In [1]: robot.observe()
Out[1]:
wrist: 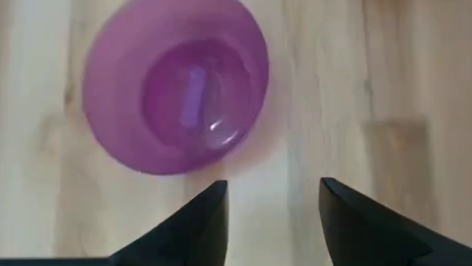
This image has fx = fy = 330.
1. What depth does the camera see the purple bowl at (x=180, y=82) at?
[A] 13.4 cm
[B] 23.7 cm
[B] 23.7 cm
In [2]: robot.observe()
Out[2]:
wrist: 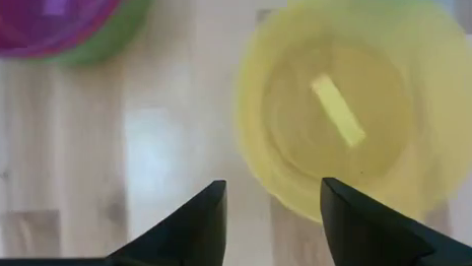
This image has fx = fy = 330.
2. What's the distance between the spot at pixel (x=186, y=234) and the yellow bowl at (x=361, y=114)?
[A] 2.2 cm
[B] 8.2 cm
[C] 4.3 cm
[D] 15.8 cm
[D] 15.8 cm
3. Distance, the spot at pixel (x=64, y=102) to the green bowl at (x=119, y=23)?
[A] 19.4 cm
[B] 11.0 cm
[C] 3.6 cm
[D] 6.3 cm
[D] 6.3 cm
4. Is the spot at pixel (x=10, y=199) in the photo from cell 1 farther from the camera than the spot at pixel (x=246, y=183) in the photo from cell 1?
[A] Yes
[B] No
[A] Yes
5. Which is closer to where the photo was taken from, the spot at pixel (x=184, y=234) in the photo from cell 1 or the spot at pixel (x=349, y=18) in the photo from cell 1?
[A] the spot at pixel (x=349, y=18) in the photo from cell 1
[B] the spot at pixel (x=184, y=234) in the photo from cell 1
[B] the spot at pixel (x=184, y=234) in the photo from cell 1
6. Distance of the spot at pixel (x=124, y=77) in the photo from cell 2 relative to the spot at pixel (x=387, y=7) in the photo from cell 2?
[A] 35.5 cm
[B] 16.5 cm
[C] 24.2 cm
[B] 16.5 cm
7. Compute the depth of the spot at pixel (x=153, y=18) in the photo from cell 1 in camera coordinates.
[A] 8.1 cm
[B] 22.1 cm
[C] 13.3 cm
[B] 22.1 cm
